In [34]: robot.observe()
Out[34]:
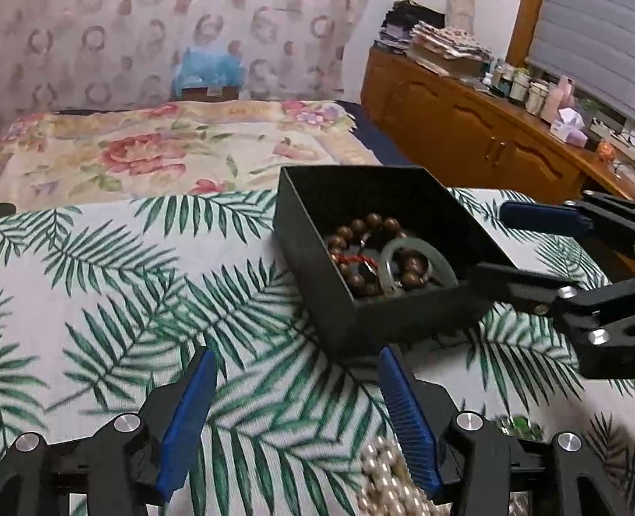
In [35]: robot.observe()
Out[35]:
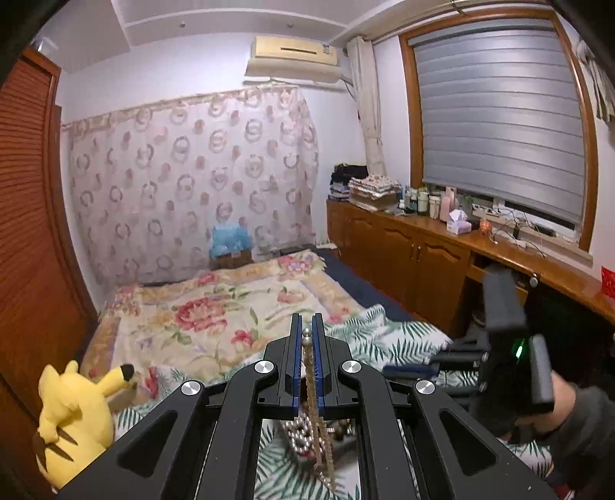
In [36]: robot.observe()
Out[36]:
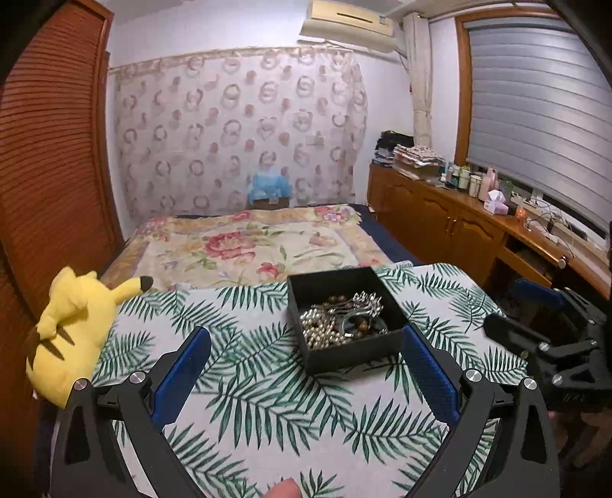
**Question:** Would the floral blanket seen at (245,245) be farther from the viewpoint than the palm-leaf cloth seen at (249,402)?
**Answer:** yes

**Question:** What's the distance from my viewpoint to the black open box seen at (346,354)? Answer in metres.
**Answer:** about 0.242 m

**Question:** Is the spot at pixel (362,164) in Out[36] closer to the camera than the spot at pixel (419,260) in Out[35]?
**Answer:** no

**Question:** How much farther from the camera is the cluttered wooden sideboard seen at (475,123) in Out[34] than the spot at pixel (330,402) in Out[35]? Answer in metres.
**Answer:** 1.339 m

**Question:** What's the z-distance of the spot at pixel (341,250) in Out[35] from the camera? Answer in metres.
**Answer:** about 2.279 m

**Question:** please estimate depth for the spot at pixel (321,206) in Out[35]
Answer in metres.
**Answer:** about 2.314 m

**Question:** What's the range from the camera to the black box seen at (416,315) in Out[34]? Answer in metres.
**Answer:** about 0.194 m

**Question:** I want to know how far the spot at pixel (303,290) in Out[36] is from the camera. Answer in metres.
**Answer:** about 0.334 m

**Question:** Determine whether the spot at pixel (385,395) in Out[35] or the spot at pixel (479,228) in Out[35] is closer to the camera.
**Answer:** the spot at pixel (385,395) in Out[35]

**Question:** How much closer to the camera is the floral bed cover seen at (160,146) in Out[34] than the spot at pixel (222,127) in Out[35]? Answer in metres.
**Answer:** 0.687 m

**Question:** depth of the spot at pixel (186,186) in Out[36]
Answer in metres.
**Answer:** about 1.817 m

